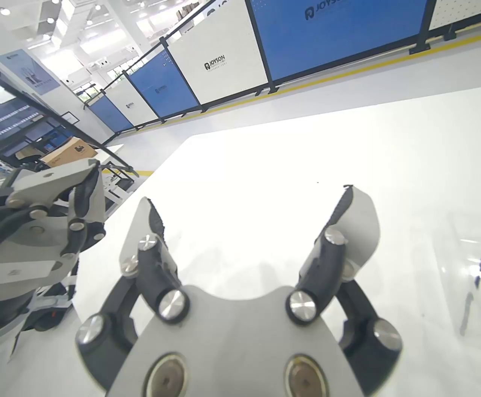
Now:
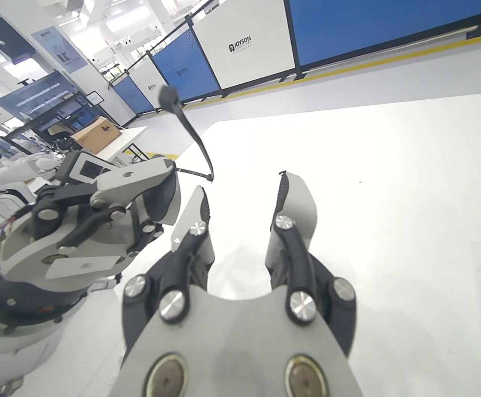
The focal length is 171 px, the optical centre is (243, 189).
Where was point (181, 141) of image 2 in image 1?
[162, 157]
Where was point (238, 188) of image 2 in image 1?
[212, 197]
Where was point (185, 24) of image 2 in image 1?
[160, 45]
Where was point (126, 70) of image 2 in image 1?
[102, 90]
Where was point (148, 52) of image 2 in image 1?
[124, 72]
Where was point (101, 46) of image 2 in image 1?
[76, 67]
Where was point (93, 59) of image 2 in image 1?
[67, 80]
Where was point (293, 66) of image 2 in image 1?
[266, 81]
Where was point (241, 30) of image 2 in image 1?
[215, 50]
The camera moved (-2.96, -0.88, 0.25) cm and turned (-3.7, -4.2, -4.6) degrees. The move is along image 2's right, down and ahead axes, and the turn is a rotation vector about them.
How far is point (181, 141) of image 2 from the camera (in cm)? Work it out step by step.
In image 1: (162, 157)
Lens distortion: small
With the camera's turn undone = (162, 157) rotated by (3.7, 4.2, 4.6) degrees = (179, 141)
Disparity in x = 179 − 181 = -2 px, too small to triangulate
Depth by eye ≈ 232.1 cm
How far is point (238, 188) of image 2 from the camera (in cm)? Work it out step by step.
In image 1: (212, 197)
Lens distortion: small
With the camera's turn undone = (212, 197) rotated by (3.7, 4.2, 4.6) degrees = (225, 184)
Disparity in x = 225 − 238 = -13 px
Pixels from centre = 225 − 243 = -18 px
Depth = (focal length × move right − pixels from centre × move ahead) ÷ disparity = (171 × (-2.96) − (-18) × 0.25) ÷ (-13) = (-506.16 − (-4.5)) ÷ (-13) = -501.66 ÷ (-13) = 38.6 cm
